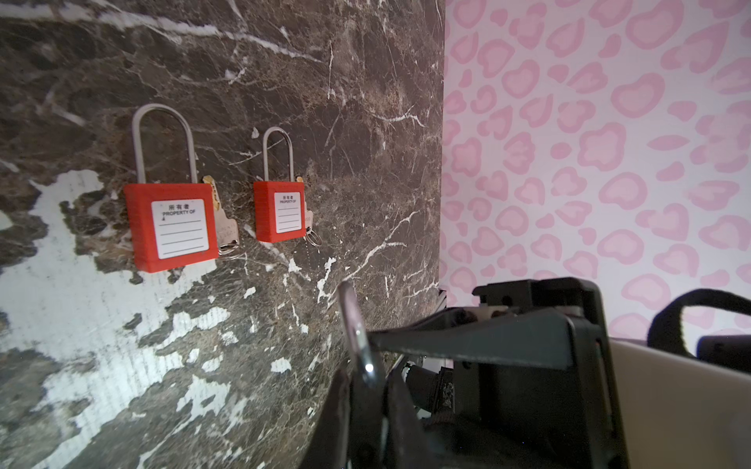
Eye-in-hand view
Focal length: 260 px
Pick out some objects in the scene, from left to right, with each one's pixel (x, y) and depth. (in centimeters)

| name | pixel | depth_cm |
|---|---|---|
| red padlock | [172, 226] | 14.9 |
| metal key | [227, 229] | 19.5 |
| red padlock | [279, 206] | 21.1 |
| metal key | [311, 237] | 27.3 |

